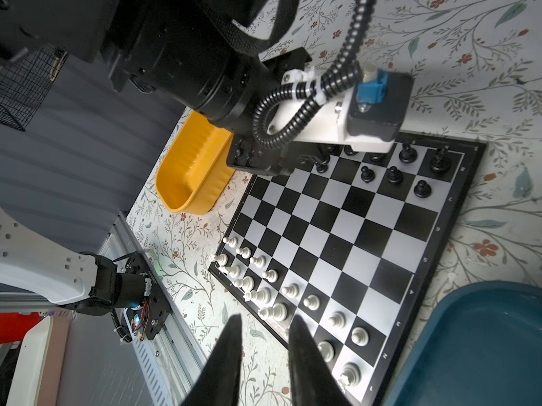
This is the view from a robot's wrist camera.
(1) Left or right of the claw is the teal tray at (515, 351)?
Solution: right
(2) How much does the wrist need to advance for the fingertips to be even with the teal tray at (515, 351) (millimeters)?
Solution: about 49 millimetres
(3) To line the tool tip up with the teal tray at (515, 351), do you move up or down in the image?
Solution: down
